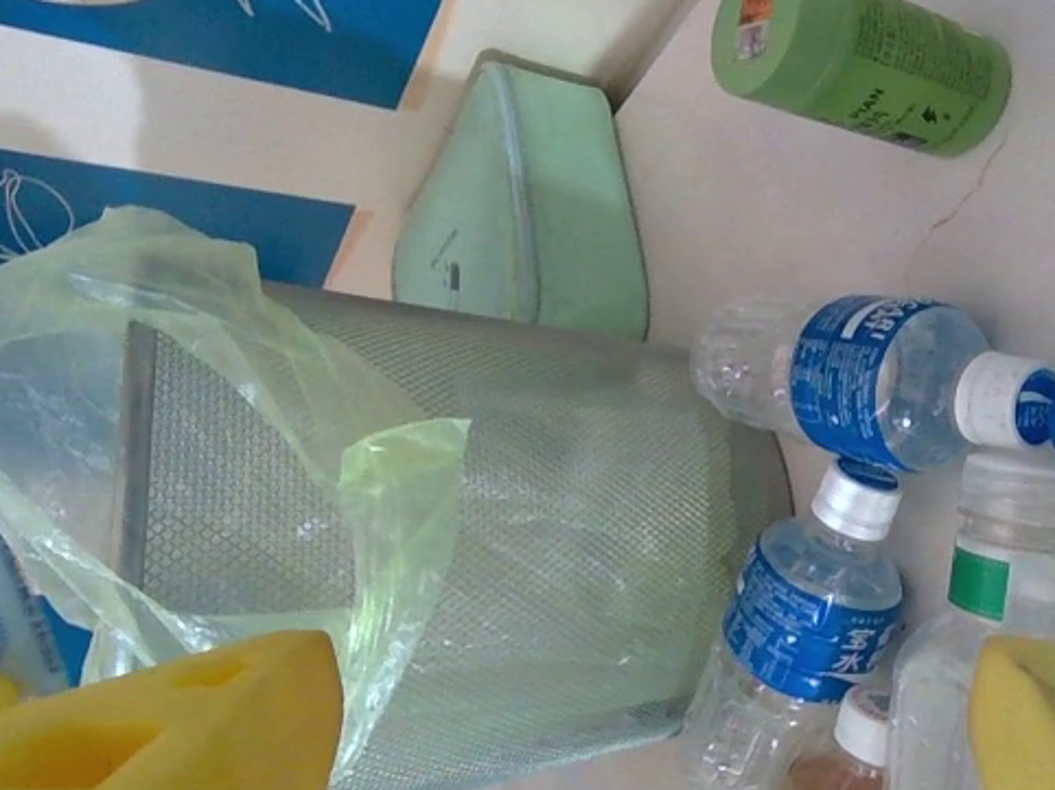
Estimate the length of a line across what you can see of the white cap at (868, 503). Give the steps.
Physical span ≈ 2.9 cm
Endpoints: (820, 485), (894, 513)
Span in the image = sqrt((894 - 820)^2 + (513 - 485)^2) = 79 px
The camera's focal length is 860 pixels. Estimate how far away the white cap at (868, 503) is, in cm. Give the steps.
Depth = focal length * physical span / span in the image = 860 * 2.9 / 79 = 31.6 cm
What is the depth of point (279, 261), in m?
0.78
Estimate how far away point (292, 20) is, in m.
0.54
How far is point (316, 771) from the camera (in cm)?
9.0
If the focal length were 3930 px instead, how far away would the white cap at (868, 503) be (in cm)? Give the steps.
Depth = focal length * physical span / span in the image = 3930 * 2.9 / 79 = 144.3 cm
